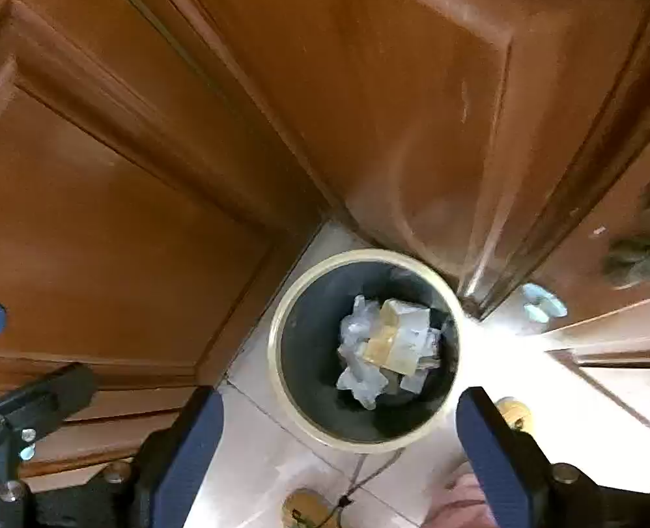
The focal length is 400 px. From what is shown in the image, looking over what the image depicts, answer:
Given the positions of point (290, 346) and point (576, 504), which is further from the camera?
point (290, 346)

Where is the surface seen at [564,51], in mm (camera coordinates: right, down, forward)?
(60, -55, 77)

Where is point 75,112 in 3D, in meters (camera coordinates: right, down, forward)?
(-0.186, -0.115, 0.239)

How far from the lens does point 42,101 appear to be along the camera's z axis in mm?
210

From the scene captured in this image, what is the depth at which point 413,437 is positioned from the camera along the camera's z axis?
1.317 feet

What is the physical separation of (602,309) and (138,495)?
0.229m

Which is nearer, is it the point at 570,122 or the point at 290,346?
the point at 570,122

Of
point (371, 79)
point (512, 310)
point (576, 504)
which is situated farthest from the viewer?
point (512, 310)

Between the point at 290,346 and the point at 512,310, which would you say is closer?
the point at 512,310

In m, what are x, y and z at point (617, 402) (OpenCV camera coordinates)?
(0.437, 0.202, 0.453)

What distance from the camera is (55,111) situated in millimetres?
224

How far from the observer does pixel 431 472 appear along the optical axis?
587 millimetres

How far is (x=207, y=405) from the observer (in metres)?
0.105

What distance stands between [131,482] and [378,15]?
0.154 meters

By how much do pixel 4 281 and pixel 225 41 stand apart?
25.2 centimetres

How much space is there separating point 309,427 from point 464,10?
0.441m

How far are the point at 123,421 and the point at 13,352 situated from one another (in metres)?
0.250

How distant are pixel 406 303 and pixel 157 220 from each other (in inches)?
15.18

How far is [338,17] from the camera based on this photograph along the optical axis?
0.134 metres

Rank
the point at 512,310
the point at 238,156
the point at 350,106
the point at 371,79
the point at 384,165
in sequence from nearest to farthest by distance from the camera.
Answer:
1. the point at 371,79
2. the point at 350,106
3. the point at 384,165
4. the point at 512,310
5. the point at 238,156

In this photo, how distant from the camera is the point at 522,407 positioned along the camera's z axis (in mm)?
552

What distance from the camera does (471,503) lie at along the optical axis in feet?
1.500

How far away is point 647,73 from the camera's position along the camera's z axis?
2.42 inches
